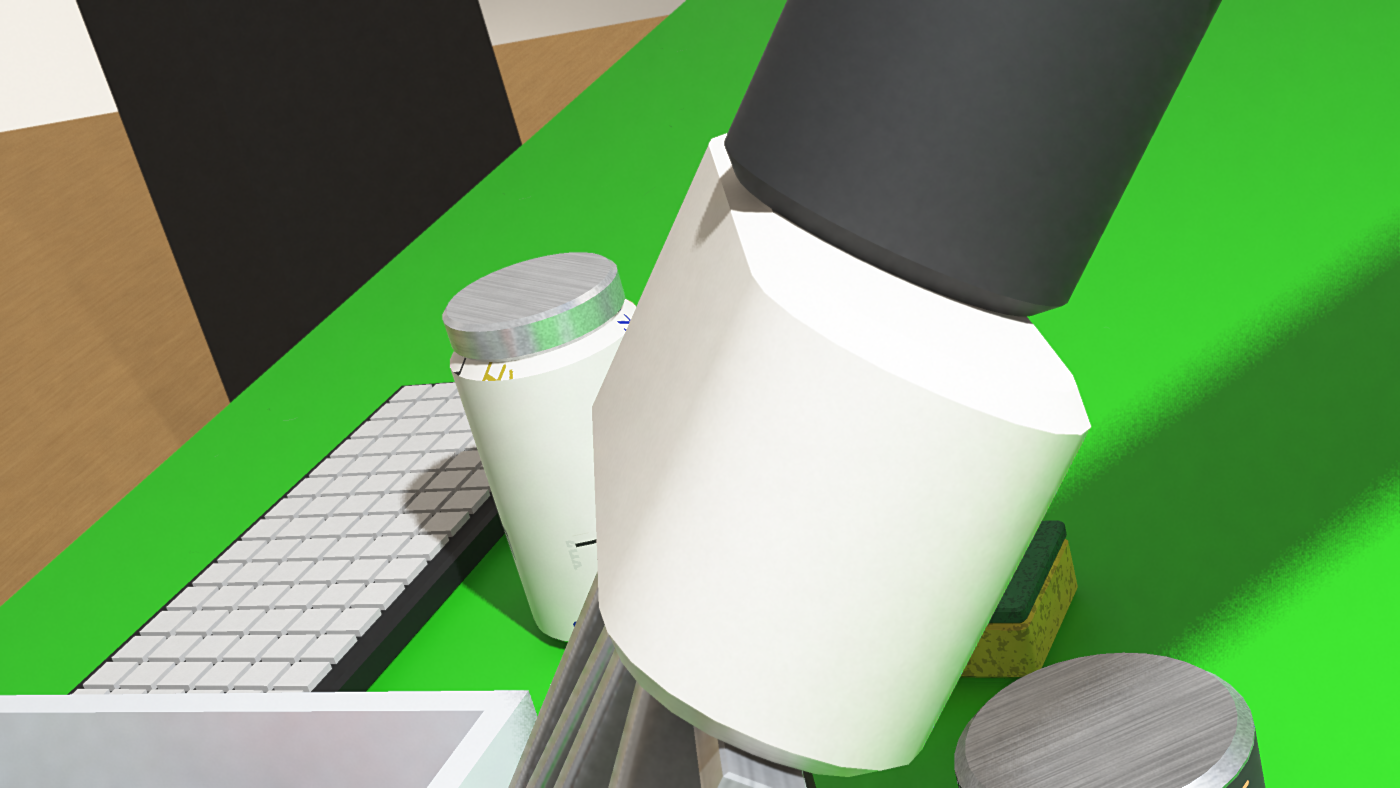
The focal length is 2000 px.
Let me know the depth of point (824, 781). In m, please.
0.641
What is the depth value of the keyboard at (328, 566) in m?
0.842
Work out which of point (874, 312) and point (426, 394) is closer to the camera.
point (874, 312)
Looking at this photo, what's the depth of point (940, 31) in m?
0.232
Pick the nearer of point (242, 176) and point (1008, 159).
point (1008, 159)
how far away is point (242, 176) from the keyboard at (328, 566)
In m, please.
1.441
